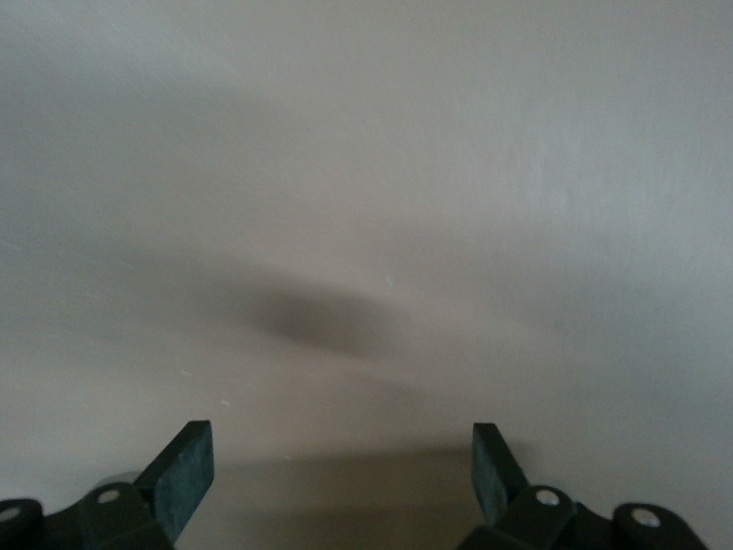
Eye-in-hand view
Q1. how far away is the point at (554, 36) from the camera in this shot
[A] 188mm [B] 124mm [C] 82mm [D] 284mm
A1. A

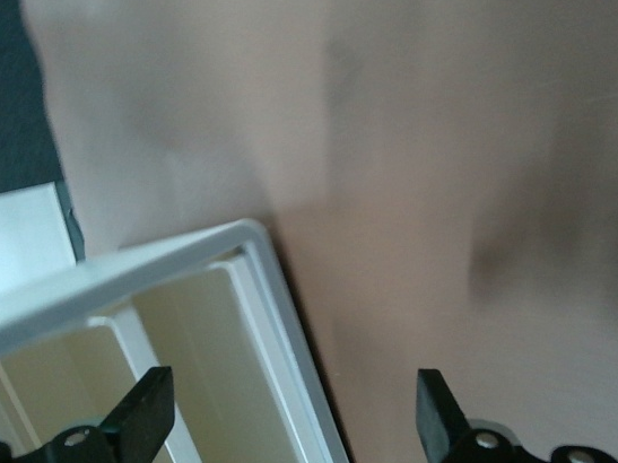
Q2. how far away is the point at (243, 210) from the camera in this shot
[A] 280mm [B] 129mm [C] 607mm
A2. A

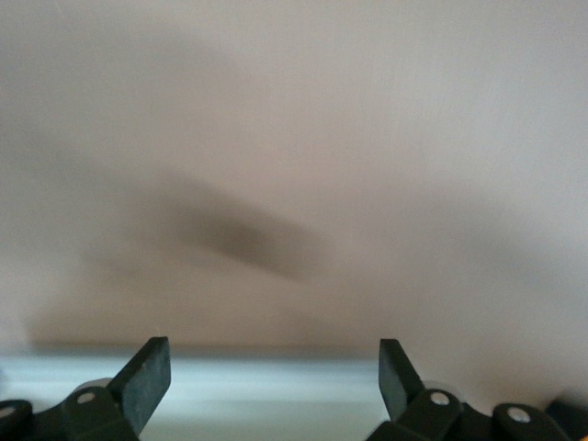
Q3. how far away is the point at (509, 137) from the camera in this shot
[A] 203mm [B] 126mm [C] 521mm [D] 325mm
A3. A

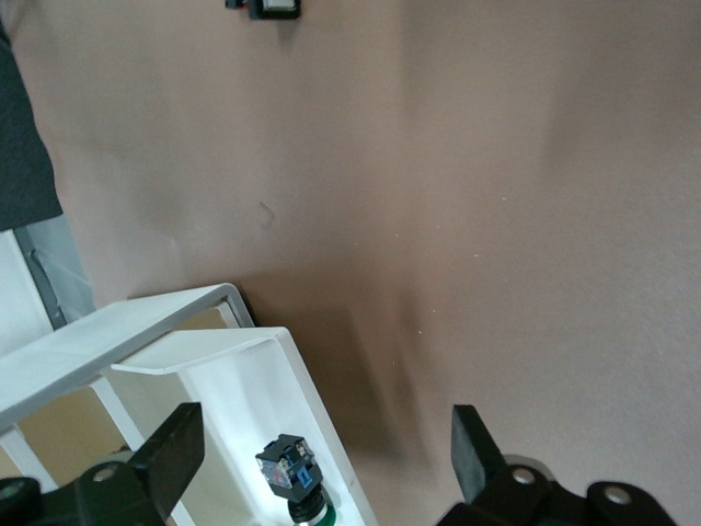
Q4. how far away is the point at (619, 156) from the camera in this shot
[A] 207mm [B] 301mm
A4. A

